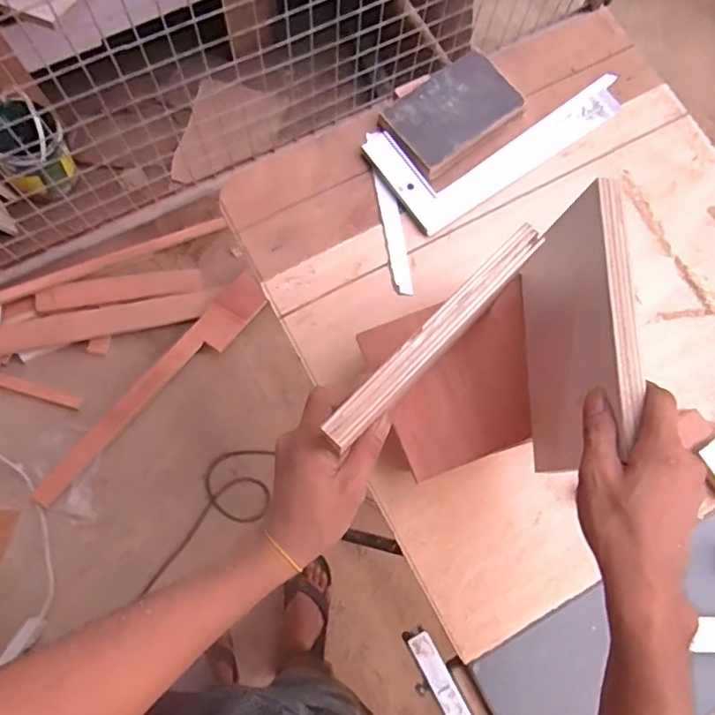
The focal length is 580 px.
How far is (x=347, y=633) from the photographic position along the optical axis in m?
1.306

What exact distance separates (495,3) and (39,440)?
144.8 centimetres

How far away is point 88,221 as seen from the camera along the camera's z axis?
1.296m

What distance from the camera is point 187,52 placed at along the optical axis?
103.1cm

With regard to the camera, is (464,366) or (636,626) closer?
(636,626)

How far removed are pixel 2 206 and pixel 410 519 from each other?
3.394 feet

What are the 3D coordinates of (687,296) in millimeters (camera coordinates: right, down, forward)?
(371, -69, 656)

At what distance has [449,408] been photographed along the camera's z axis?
54.0 cm

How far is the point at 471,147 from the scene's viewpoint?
68.3 cm

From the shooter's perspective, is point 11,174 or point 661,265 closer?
point 661,265

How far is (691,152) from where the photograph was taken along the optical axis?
69.9cm

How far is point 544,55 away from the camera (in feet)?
2.382

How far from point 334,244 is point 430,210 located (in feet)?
0.386

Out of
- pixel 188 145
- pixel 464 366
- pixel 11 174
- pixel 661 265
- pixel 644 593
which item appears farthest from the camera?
pixel 188 145

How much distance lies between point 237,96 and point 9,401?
0.841 metres

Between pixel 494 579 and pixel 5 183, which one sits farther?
pixel 5 183

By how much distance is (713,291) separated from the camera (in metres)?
0.659

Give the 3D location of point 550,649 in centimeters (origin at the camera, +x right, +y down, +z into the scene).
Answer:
(18.9, 28.6, 57.1)

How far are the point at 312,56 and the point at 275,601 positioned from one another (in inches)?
44.53

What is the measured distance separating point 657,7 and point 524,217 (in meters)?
1.459

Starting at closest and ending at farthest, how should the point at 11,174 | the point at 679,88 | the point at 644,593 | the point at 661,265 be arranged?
the point at 644,593, the point at 661,265, the point at 11,174, the point at 679,88

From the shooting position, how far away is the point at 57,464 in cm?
128.3

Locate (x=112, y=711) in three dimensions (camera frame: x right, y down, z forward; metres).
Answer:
(-0.160, 0.232, 0.382)
